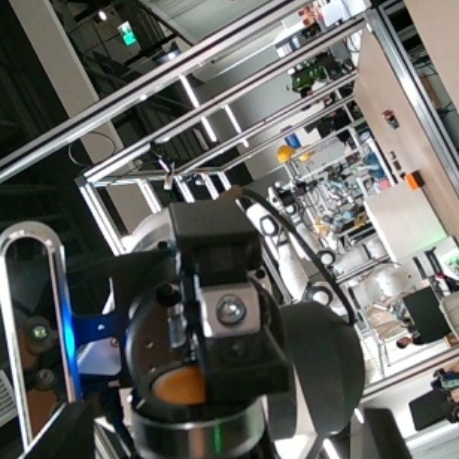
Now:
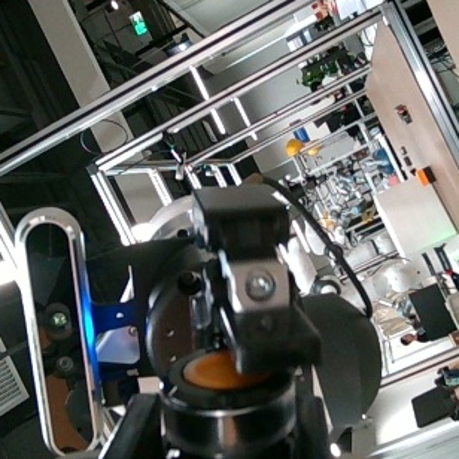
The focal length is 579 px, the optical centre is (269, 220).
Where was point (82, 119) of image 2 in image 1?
[70, 131]
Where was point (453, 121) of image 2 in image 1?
[439, 126]
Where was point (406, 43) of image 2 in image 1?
[390, 50]
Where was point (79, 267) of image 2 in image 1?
moved
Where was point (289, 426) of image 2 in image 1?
moved
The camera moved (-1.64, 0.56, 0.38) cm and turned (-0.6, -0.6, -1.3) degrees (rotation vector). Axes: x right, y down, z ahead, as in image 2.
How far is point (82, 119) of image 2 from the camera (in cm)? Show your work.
In image 1: (70, 131)
Lens distortion: small
Corrected for the turn = (70, 131) rotated by (0.6, 0.6, 1.3) degrees = (79, 121)
Parallax in x = 79 - 82 = -3 px, too small to triangulate
Depth by eye ≈ 141.2 cm
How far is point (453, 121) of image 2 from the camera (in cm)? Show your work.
In image 1: (439, 126)
Lens distortion: small
Corrected for the turn = (439, 126) rotated by (0.6, 0.6, 1.3) degrees = (448, 123)
Parallax in x = 448 - 453 = -5 px, too small to triangulate
Depth by eye ≈ 201.5 cm
